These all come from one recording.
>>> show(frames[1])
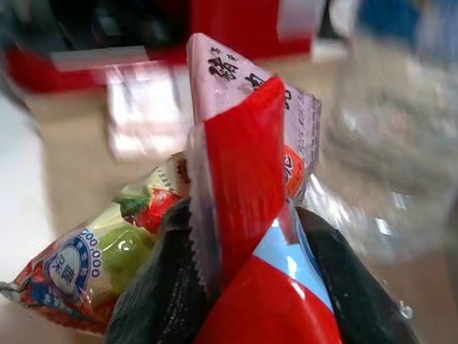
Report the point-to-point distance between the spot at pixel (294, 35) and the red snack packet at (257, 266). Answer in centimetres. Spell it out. twenty-eight centimetres
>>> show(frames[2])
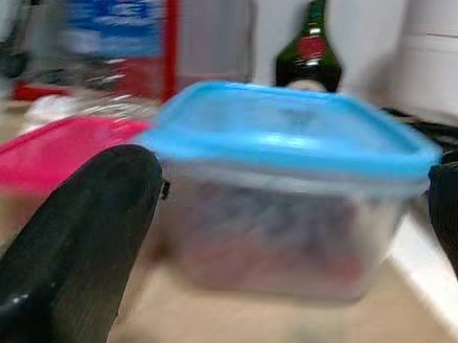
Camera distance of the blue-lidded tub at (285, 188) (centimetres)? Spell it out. seventeen centimetres
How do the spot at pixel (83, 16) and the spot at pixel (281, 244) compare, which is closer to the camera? the spot at pixel (281, 244)
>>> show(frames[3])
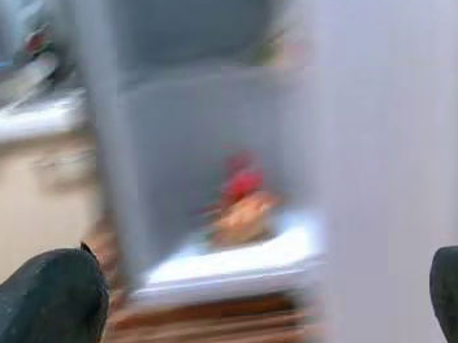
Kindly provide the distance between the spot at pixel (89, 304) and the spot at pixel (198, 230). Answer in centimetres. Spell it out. sixty centimetres
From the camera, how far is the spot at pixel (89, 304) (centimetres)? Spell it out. nine centimetres
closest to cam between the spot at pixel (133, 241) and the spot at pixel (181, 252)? the spot at pixel (133, 241)
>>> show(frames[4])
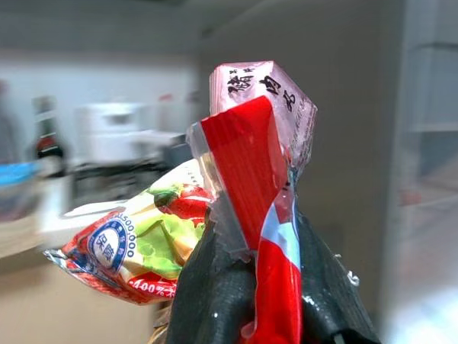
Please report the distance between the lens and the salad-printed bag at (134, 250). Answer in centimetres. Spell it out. eleven centimetres
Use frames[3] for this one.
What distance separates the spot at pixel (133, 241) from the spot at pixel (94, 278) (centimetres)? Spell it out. forty-eight centimetres
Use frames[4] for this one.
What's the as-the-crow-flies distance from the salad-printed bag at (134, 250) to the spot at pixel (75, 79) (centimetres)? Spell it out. one hundred centimetres
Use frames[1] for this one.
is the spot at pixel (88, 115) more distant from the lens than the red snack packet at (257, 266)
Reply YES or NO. YES
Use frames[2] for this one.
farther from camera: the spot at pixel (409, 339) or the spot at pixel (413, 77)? the spot at pixel (413, 77)
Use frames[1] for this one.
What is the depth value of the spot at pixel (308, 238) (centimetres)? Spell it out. seven centimetres
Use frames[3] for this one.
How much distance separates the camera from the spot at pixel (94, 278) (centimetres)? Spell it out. ten centimetres
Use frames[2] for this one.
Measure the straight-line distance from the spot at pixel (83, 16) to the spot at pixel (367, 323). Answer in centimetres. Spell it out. twenty-three centimetres
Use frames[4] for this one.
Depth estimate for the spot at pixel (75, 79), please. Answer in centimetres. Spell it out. ninety-five centimetres
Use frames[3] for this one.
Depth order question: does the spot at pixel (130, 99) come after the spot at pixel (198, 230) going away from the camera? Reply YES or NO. NO
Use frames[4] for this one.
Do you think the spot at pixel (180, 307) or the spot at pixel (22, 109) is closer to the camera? the spot at pixel (180, 307)
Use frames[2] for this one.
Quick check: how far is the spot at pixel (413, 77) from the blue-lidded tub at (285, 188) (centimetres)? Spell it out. thirty-seven centimetres
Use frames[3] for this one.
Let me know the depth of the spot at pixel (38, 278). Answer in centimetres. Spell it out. eight centimetres
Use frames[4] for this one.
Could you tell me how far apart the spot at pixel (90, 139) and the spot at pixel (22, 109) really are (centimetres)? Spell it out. twenty-one centimetres
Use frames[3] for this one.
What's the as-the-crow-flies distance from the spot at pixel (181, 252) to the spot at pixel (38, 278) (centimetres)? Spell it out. fifty-nine centimetres
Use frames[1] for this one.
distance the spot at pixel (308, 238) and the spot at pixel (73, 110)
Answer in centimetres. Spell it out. twenty-three centimetres
